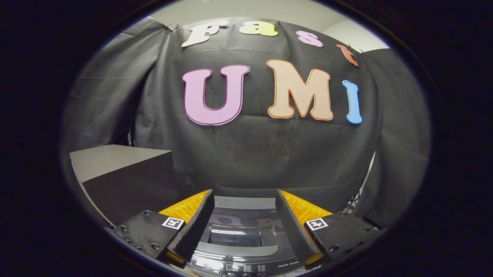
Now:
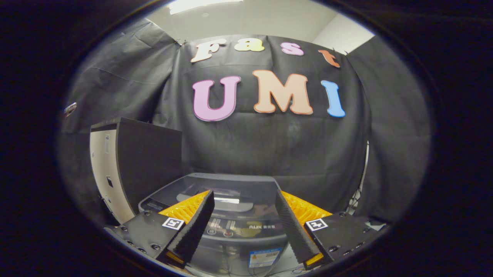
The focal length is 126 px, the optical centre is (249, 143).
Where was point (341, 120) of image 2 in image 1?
[357, 128]
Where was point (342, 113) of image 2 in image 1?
[360, 119]
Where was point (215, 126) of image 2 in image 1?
[214, 132]
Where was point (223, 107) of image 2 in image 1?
[225, 106]
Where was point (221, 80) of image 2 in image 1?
[222, 69]
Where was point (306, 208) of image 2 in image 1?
on the gripper
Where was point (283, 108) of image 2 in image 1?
[303, 113]
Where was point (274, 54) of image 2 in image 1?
[290, 41]
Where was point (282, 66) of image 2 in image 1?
[301, 58]
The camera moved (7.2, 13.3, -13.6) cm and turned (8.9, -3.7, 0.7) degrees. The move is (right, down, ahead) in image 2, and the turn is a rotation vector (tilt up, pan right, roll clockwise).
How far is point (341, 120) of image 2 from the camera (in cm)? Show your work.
Same point in image 1: (357, 128)
Lens distortion: too large to triangulate
Depth by eye ≈ 61.7 cm
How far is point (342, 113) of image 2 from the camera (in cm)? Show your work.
Same point in image 1: (360, 119)
Lens distortion: too large to triangulate
Depth by eye ≈ 61.4 cm
